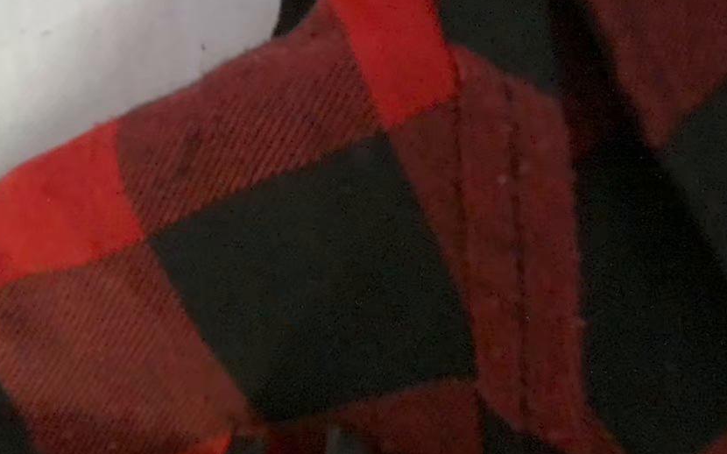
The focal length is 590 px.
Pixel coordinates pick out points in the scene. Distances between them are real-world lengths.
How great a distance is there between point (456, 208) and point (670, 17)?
34 millimetres

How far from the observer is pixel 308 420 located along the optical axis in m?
0.091

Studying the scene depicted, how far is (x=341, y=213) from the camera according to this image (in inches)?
3.28

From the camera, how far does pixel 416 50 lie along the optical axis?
80 mm

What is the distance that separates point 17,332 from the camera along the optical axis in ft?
0.296

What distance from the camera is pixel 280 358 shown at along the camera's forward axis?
0.090 metres

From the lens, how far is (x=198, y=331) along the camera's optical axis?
0.292ft

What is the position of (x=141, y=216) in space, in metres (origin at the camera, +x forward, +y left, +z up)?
(0.085, 0.033, 0.002)

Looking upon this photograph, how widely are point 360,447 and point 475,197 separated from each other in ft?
0.123

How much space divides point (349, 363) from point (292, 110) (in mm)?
35

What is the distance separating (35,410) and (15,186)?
0.034 metres

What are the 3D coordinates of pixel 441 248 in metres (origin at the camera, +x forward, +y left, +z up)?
(0.084, -0.010, -0.002)

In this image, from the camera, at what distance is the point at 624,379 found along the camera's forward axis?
87 millimetres

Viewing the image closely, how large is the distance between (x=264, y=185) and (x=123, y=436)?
0.045 meters

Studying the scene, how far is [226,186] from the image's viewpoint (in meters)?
0.083

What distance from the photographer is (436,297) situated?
8.5cm

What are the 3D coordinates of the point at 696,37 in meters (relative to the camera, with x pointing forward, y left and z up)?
(0.076, -0.041, 0.022)

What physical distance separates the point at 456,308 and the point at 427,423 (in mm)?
16
